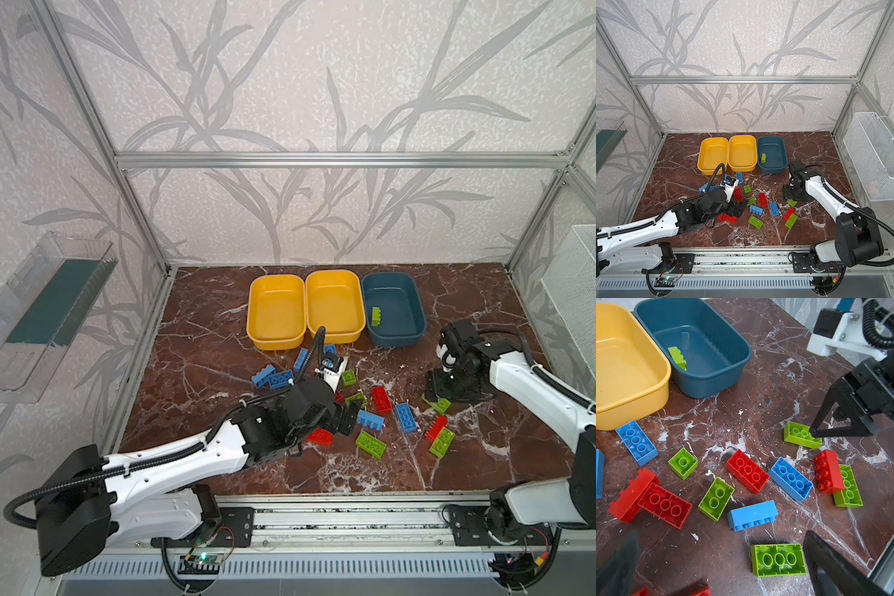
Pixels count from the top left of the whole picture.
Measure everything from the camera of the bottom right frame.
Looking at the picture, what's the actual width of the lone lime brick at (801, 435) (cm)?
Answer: 4.0 cm.
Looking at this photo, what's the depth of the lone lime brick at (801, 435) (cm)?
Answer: 31.3 cm.
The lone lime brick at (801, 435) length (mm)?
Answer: 72 mm.
